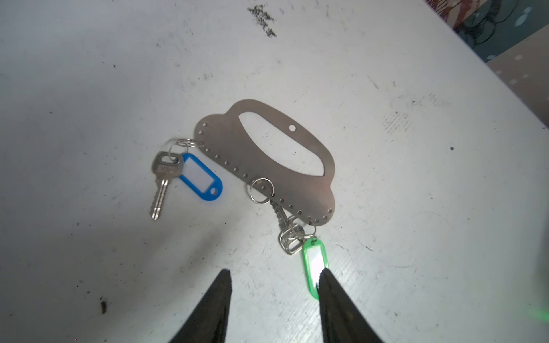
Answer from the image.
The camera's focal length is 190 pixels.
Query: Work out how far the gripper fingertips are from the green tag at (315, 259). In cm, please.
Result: 9.4
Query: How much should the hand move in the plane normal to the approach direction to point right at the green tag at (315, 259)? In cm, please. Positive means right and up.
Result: 3.9, -6.2
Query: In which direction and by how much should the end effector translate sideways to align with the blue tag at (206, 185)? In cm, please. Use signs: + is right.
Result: -6.0
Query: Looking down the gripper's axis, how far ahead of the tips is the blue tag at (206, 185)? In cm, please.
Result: 8.6
